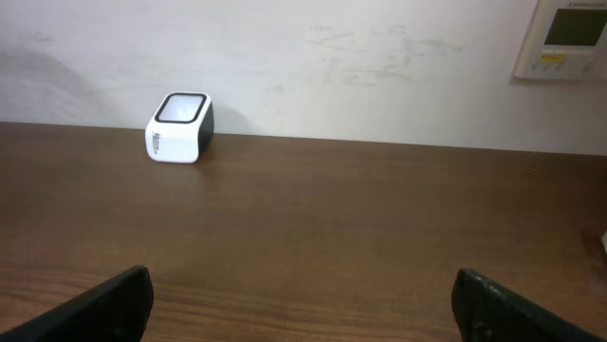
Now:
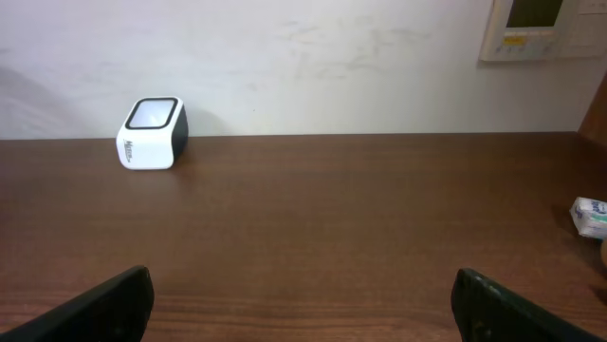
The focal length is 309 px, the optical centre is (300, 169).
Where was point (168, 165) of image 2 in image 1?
[192, 160]
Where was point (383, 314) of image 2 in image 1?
[400, 327]
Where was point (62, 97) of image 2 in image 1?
[97, 86]
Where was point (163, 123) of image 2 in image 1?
[191, 118]
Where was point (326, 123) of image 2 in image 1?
[350, 129]
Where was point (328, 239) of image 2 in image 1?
[347, 246]
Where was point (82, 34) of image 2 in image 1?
[121, 27]
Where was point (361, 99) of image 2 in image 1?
[388, 108]
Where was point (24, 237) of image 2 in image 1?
[54, 218]
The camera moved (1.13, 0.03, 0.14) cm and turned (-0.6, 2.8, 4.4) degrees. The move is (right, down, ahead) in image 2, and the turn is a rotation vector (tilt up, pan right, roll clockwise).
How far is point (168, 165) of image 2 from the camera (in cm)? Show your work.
Same point in image 1: (192, 160)
Lens distortion: small
Without the rotation = (192, 160) rotated by (0.6, -2.8, -4.4) degrees = (174, 166)
Disparity in x = 174 − 168 = 6 px, too small to triangulate
Depth by eye ≈ 51.0 cm
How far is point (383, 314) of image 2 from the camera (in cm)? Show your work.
Same point in image 1: (400, 327)
Lens distortion: small
Without the rotation = (400, 327) rotated by (0.6, -2.8, -4.4) degrees = (395, 313)
Disparity in x = 395 − 383 = 12 px
Pixels from centre = 395 − 300 = 95 px
Depth = (focal length × move right − pixels from centre × move ahead) / disparity = (309 × 1.13 − 95 × 0.14) / 12 = (349.17 − 13.3) / 12 = 335.87 / 12 = 28.0 cm
